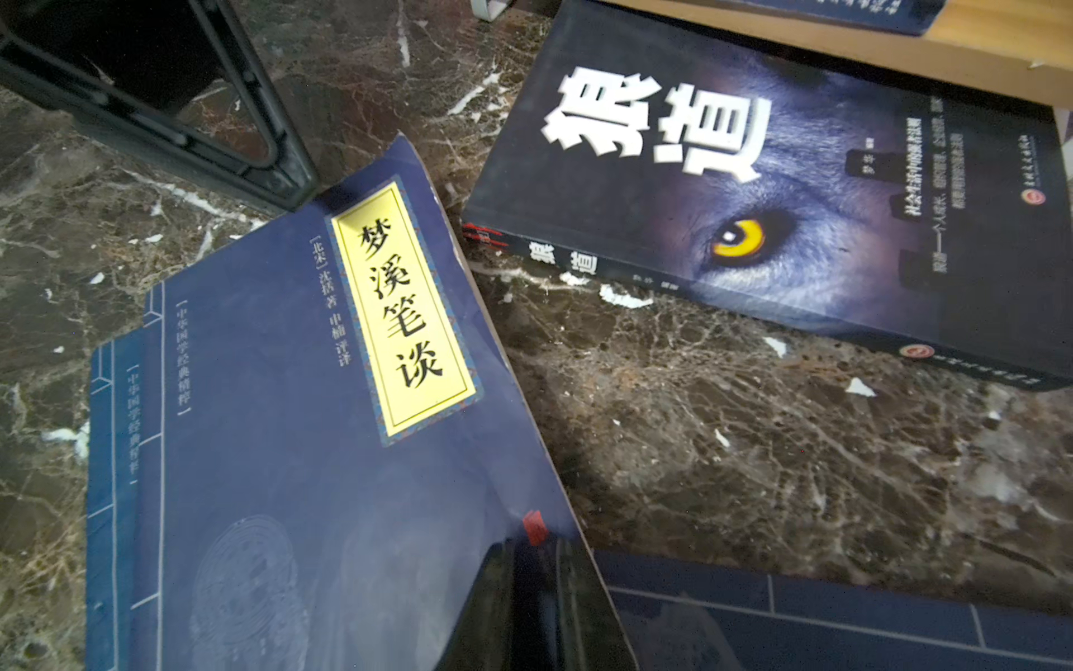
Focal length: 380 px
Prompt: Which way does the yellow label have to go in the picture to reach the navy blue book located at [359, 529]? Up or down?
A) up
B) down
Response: B)

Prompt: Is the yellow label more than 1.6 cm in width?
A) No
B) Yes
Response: B)

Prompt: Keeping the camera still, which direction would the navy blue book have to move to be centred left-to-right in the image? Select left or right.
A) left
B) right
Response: B)

